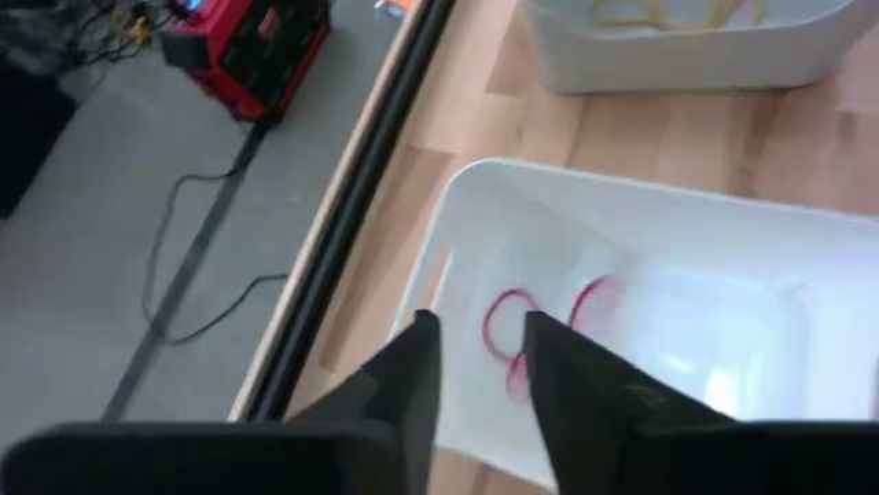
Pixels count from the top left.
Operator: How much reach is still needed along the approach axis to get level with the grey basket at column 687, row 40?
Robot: Something like 174 mm.
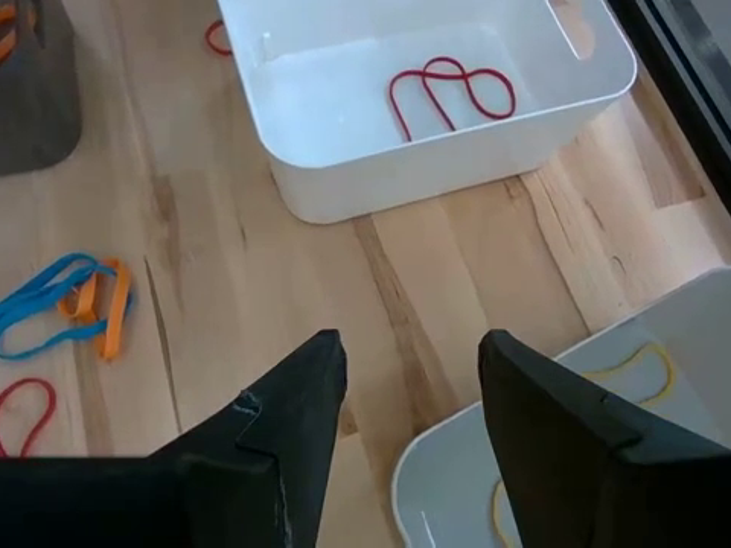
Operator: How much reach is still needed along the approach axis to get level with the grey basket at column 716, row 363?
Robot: Something like 130 mm.
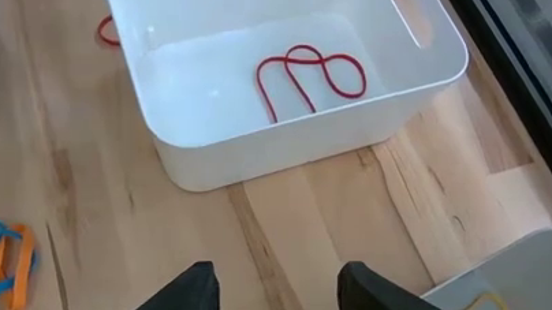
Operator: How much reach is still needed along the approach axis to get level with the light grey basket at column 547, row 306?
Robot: Something like 130 mm.
